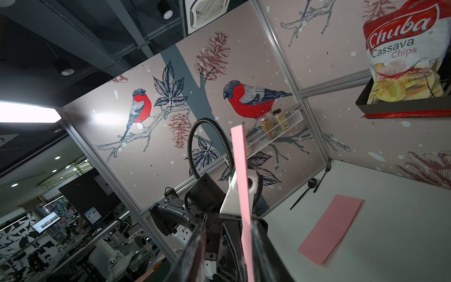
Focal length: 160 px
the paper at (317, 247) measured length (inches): 11.8
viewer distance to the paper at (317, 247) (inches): 22.5
